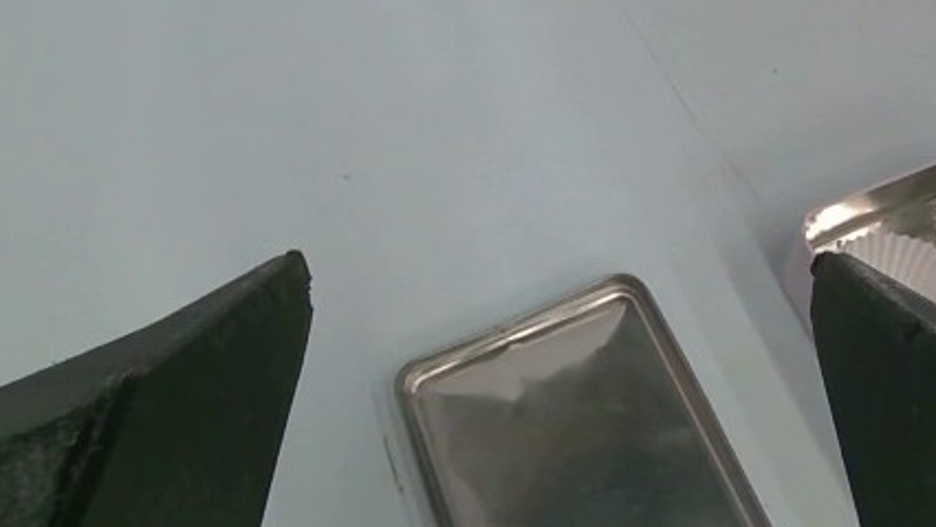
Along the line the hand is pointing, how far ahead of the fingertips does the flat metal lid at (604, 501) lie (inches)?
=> About 1.5 inches
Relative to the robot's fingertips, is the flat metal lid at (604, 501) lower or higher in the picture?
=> Lower
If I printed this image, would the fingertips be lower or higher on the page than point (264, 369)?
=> Higher
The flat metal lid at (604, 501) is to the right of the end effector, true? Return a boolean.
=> True
